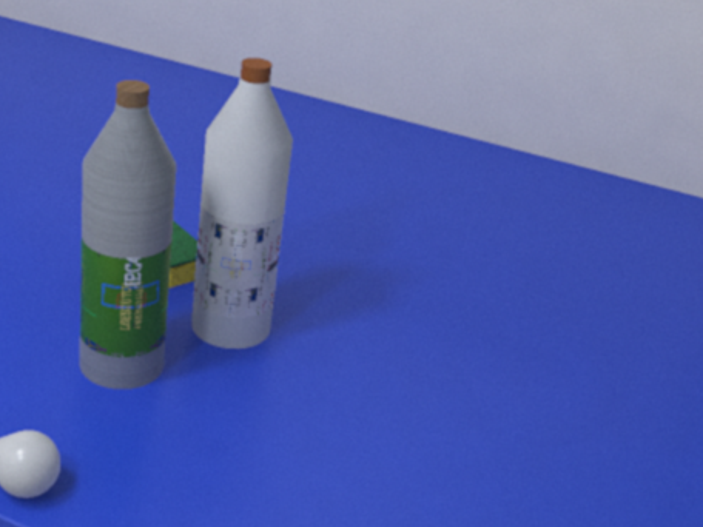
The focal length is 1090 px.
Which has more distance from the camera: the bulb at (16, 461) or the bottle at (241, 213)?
The farther one is the bottle.

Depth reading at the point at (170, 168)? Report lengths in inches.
Around 39.2 in.

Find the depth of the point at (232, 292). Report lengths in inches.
The camera is 44.8 in from the point at (232, 292).

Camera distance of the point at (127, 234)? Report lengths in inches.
It's 39.2 in away.

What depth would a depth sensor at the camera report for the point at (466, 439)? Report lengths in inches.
Around 43.3 in.

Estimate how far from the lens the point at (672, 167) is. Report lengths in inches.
Estimated at 65.5 in.

